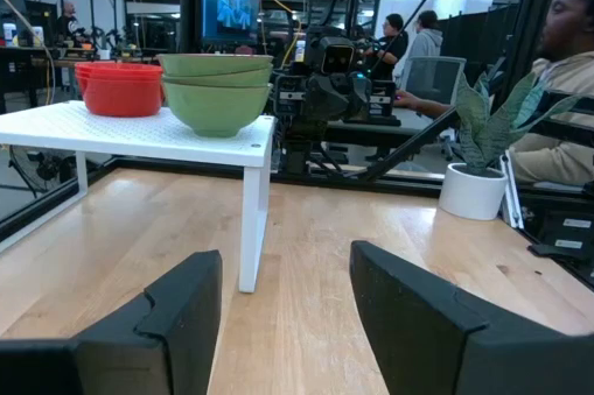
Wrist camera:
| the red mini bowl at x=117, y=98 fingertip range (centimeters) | 42 |
